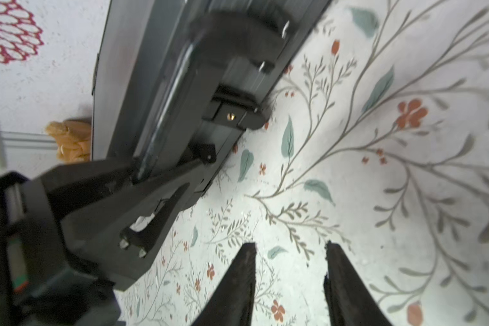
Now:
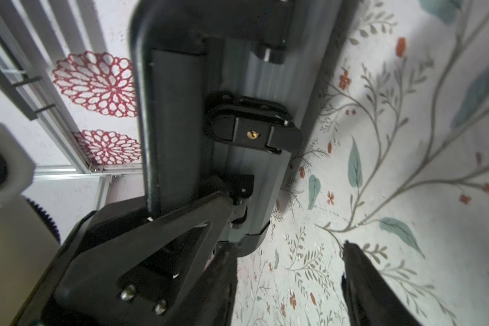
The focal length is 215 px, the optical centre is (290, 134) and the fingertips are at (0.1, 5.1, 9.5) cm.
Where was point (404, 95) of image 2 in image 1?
[333, 85]
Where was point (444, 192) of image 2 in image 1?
[352, 157]
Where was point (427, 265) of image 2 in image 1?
[336, 211]
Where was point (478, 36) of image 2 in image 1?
[384, 51]
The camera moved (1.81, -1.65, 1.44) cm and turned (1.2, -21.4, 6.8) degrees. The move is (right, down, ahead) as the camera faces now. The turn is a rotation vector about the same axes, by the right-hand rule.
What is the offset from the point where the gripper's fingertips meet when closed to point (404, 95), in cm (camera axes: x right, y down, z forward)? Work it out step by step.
Same point in image 1: (333, 85)
Lens distortion: small
Corrected for the turn = (333, 85) rotated by (-1.2, 21.4, -6.8) degrees = (420, 72)
Parallax in y = 72 - 95 = -23 px
Pixels from centre = 72 - 134 = -62 px
Depth = (focal length * move down - pixels from centre * move ahead) / parallax = (215 * (-1.65) - (-62) * 1.44) / (-23) = (-354.75 - (-89.28)) / (-23) = -265.47 / (-23) = 11.5 cm
Right of the camera ~ 6.0 cm
Down from the camera ~ -1.9 cm
From the fingertips = (right, down, depth) - fingertips = (6.0, -1.9, 11.5) - (0.1, 5.1, 9.5) = (5.9, -7.0, 2.0) cm
Between the fingers? no
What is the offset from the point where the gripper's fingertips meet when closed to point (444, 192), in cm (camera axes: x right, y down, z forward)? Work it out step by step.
Same point in image 1: (352, 157)
Lens distortion: small
Corrected for the turn = (352, 157) rotated by (-1.2, 21.4, -6.8) degrees = (458, 152)
Parallax in y = 152 - 192 = -40 px
Pixels from centre = 152 - 134 = 18 px
Depth = (focal length * move down - pixels from centre * move ahead) / parallax = (215 * (-1.65) - 18 * 1.44) / (-40) = (-354.75 - 25.92) / (-40) = -380.67 / (-40) = 9.5 cm
Right of the camera ~ 6.8 cm
Down from the camera ~ 2.4 cm
From the fingertips = (right, down, depth) - fingertips = (6.8, 2.4, 9.5) - (0.1, 5.1, 9.5) = (6.7, -2.7, 0.0) cm
Between the fingers? no
